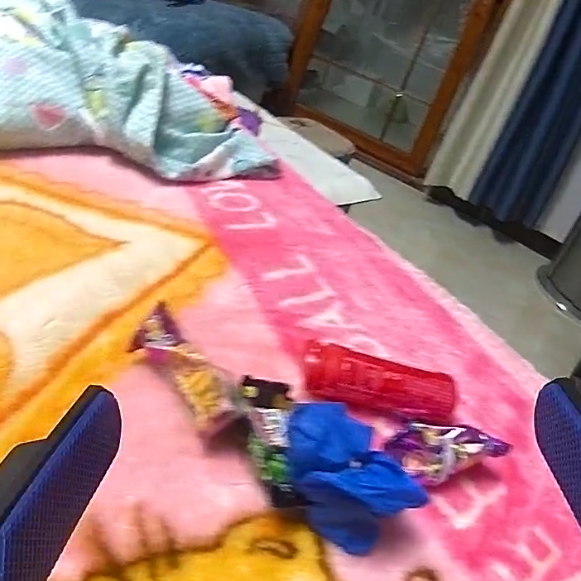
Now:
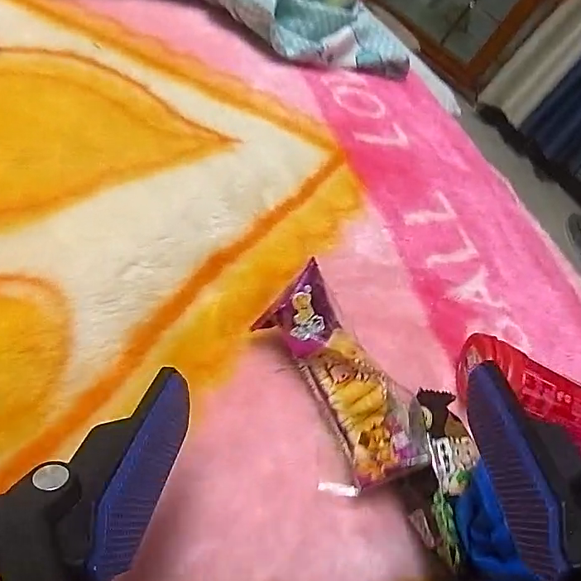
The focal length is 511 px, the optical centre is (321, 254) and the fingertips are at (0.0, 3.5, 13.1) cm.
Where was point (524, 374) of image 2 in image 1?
[349, 362]
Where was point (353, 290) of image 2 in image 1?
[211, 327]
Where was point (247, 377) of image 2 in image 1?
[129, 382]
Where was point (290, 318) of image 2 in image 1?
[145, 336]
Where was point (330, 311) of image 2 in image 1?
[177, 332]
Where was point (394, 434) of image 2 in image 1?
[219, 401]
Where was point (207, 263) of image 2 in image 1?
[101, 318]
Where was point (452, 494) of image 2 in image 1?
[281, 446]
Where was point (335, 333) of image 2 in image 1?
[182, 345]
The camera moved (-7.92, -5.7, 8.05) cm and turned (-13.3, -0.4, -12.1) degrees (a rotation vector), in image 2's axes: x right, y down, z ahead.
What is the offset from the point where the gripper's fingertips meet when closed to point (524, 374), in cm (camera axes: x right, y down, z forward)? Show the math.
In image 1: (349, 362)
Lens distortion: too large to triangulate
Estimated depth ≈ 20.7 cm
Right of the camera ≈ 8.9 cm
Down from the camera ≈ 5.3 cm
From the fingertips = (right, down, depth) - fingertips = (8.9, 5.3, 20.7) - (0.0, 3.5, 13.1) = (8.9, 1.8, 7.6) cm
Between the fingers? no
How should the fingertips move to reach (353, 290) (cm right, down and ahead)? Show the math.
In image 1: (211, 327)
Lens distortion: small
Corrected for the turn = (211, 327) rotated by (13.3, 0.4, 12.1) degrees = (214, 184)
Parallax in x = 214 - 353 = -139 px
Pixels from centre = 214 - 321 = -107 px
Depth = (focal length · move right - pixels from centre · move ahead) / parallax = (511 · (-7.92) - (-107) · 8.05) / (-139) = (-4047.12 - (-861.35)) / (-139) = -3185.77 / (-139) = 22.9 cm
Right of the camera = (x - centre x) · depth / focal length = (353 - 321) · 22.9 / 511 = 1.4 cm
Down from the camera = (y - centre y) · depth / focal length = (290 - 254) · 22.9 / 511 = 1.6 cm
From the fingertips = (right, down, depth) - fingertips = (1.4, 1.6, 22.9) - (0.0, 3.5, 13.1) = (1.4, -1.9, 9.8) cm
Between the fingers? no
